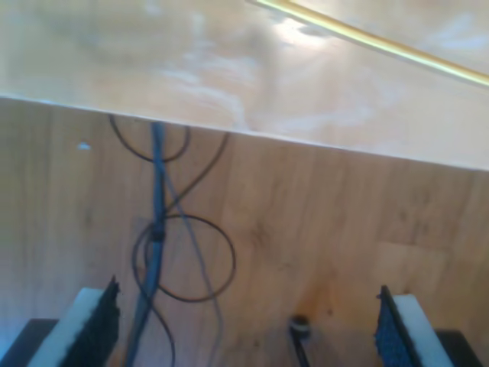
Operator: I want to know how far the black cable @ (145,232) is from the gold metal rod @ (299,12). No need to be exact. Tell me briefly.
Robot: That's roughly 35 inches.
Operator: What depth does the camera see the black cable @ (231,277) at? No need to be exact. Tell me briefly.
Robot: That's 46 inches.
